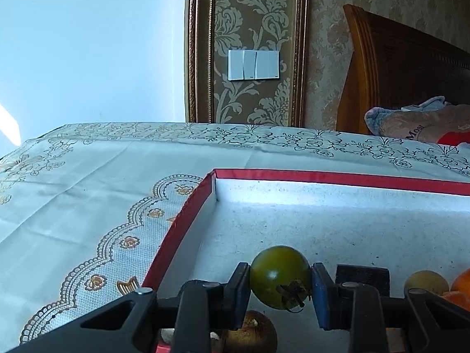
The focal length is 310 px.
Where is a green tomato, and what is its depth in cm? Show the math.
Position in the image: (280, 274)
Edge pixels: (280, 245), (280, 309)
Size in the image = 309 - 245 = 64 px
Real size ≈ 3.0 cm
Distance = focal length × real size / size in the image = 310 × 3.0 / 64 = 14.5 cm
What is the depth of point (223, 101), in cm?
83.6
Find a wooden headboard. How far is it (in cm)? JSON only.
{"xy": [401, 65], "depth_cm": 118.0}
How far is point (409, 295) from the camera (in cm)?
9.1
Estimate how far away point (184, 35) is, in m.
0.685
